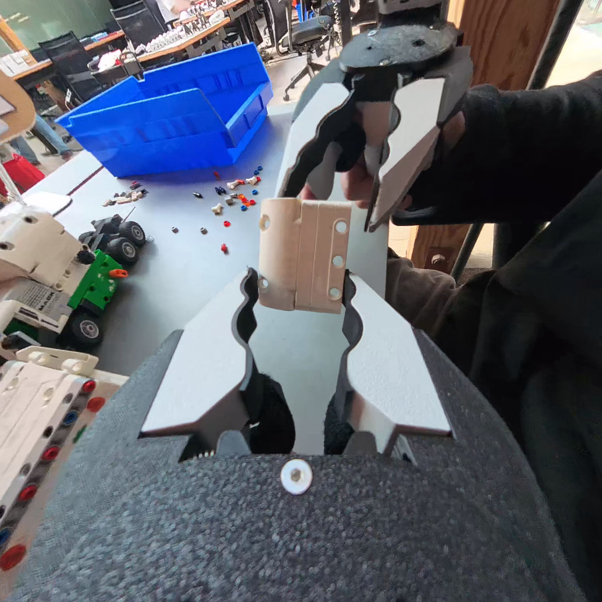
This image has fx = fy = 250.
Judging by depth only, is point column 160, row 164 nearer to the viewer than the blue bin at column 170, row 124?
no
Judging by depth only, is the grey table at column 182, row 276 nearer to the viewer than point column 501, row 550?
no
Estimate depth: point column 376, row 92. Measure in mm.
169 mm
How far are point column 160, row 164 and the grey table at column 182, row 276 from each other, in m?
0.289 m
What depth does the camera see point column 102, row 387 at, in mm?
145 mm
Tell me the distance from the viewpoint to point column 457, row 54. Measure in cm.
14.9 cm
